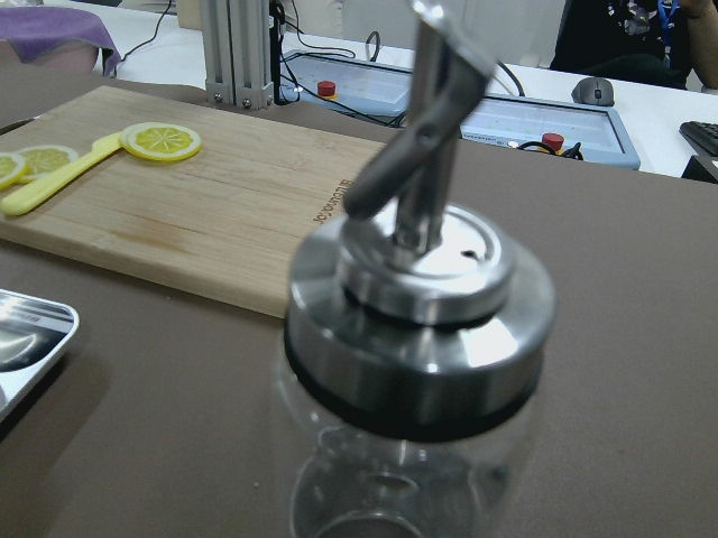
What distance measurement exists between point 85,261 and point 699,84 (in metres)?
1.767

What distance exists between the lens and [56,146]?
1.409ft

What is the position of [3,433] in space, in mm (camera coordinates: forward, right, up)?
(245, -169, -79)

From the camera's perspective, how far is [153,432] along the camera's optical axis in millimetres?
252

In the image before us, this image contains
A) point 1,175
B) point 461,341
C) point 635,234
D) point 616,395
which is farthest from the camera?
point 635,234

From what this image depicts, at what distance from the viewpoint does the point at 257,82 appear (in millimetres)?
544

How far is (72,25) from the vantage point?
822 mm

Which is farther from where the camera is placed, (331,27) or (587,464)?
(331,27)

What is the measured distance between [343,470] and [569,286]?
0.934 ft

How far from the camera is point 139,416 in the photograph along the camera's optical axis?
0.258 m

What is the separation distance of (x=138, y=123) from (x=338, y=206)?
0.227m

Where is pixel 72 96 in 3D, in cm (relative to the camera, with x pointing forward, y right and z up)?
(55.8, -31.0, 18.4)

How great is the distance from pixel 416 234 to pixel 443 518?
0.109 metres

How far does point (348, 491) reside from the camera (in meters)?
0.138

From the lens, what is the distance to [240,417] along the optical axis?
0.262 m

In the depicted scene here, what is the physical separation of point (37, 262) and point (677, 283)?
44.6 cm

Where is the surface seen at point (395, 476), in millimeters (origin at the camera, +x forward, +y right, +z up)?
(130, 9, -53)

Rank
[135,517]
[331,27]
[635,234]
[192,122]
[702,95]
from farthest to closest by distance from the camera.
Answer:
1. [331,27]
2. [702,95]
3. [192,122]
4. [635,234]
5. [135,517]

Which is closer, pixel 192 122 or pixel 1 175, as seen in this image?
pixel 1 175

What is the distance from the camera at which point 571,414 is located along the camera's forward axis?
10.97 inches

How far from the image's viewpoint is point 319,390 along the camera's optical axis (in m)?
0.093

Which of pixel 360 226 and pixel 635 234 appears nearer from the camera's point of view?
pixel 360 226
